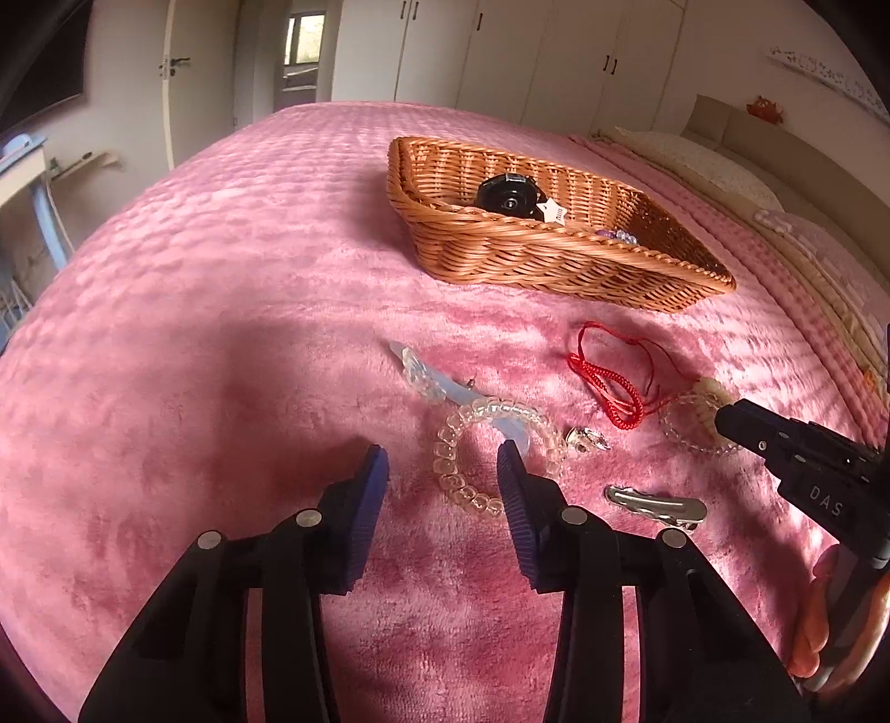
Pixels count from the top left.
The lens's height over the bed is 12cm.
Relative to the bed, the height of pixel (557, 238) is 5cm.
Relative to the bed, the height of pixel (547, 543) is 5cm.
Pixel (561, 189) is 3cm above the bed.
